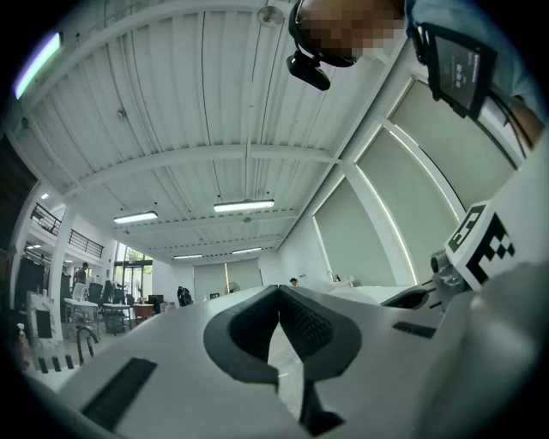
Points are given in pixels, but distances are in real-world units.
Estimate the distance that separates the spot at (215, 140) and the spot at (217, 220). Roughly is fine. The distance is about 201 cm.
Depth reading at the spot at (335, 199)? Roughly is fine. Roughly 263 cm.
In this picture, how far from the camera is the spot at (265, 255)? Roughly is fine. About 533 cm.
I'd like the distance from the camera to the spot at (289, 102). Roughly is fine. It's 130 cm away.
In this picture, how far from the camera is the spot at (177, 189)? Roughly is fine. Its depth is about 203 cm.
